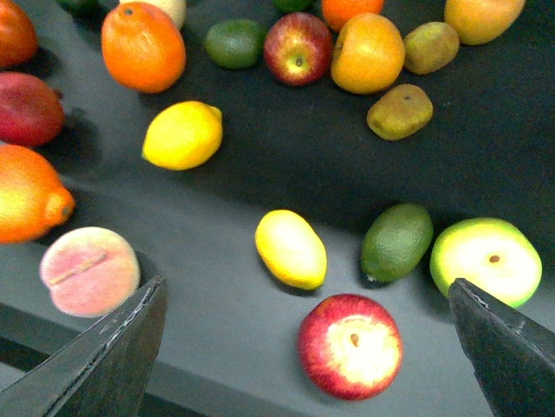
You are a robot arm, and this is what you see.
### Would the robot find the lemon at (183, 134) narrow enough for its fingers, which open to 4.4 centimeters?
no

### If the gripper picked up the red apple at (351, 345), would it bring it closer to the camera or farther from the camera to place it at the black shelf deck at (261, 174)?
farther

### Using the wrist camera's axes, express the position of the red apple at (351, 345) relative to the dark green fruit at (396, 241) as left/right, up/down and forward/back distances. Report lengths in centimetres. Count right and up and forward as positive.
[-5.2, -7.7, -4.8]

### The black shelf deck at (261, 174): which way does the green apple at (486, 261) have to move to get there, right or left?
left

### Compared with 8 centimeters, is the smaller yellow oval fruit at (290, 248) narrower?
yes

